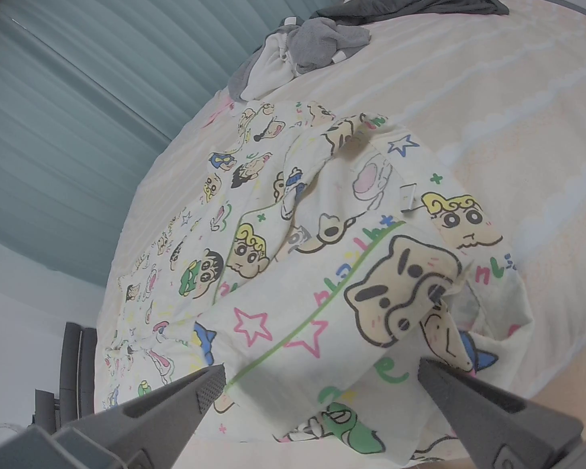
closest to lens, pixel (432, 225) or pixel (353, 121): Pixel (432, 225).
pixel (229, 191) camera range: 25 centimeters.
camera range to pixel (395, 418): 7 centimeters.
spatial distance pixel (432, 225) to pixel (229, 191): 22 centimeters.
depth of pixel (406, 365): 8 centimeters.
viewer distance to pixel (246, 250): 17 centimeters.
distance from pixel (246, 250) to pixel (353, 121): 14 centimeters.
camera depth of pixel (232, 249): 17 centimeters.
